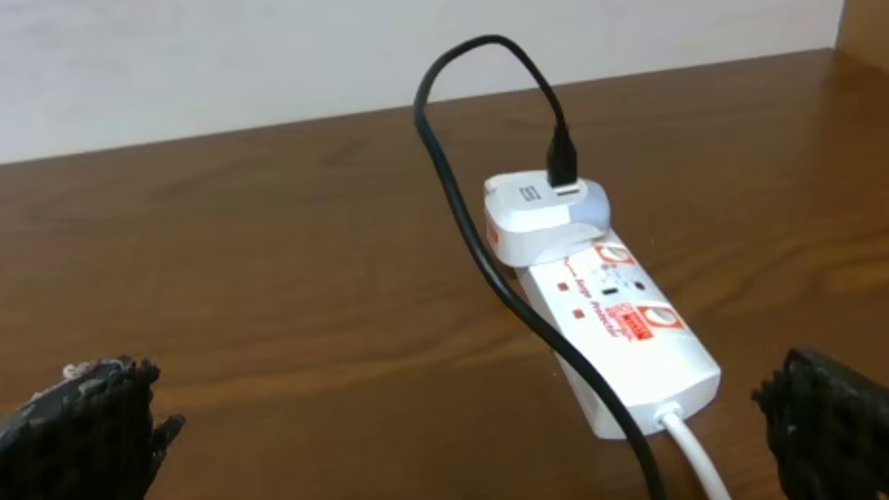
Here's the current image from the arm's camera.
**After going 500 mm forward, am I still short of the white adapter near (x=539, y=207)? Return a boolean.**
False

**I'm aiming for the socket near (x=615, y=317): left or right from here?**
Right

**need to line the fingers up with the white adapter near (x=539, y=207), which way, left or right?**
Right

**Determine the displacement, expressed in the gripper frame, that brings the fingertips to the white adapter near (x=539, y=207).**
49 mm to the right; 80 mm down; 234 mm forward

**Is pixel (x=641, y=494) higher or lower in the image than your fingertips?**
Lower

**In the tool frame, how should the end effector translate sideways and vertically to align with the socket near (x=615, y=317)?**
84 mm to the right; 117 mm down

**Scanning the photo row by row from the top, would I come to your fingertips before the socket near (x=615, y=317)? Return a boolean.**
False

